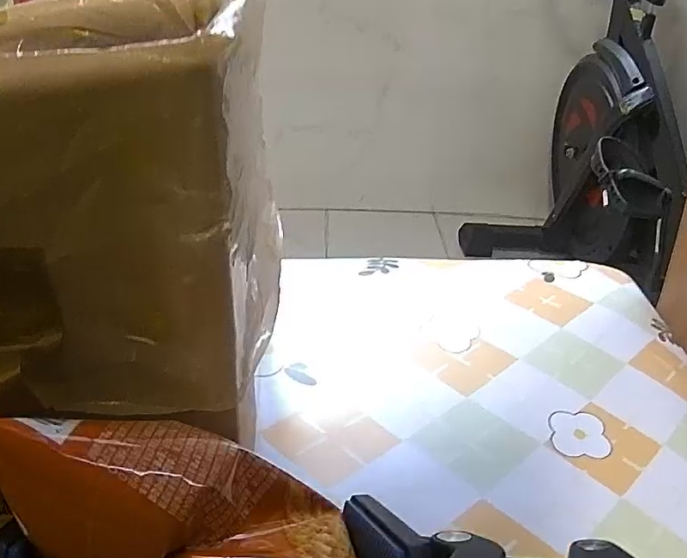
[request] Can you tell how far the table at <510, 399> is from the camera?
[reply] about 0.365 metres
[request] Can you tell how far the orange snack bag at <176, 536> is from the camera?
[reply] about 0.103 metres
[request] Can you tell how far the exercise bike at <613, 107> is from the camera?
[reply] about 1.139 metres
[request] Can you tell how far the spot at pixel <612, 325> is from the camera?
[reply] about 0.437 metres
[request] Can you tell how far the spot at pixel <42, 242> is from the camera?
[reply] about 0.187 metres
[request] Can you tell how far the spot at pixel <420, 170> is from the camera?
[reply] about 1.684 metres
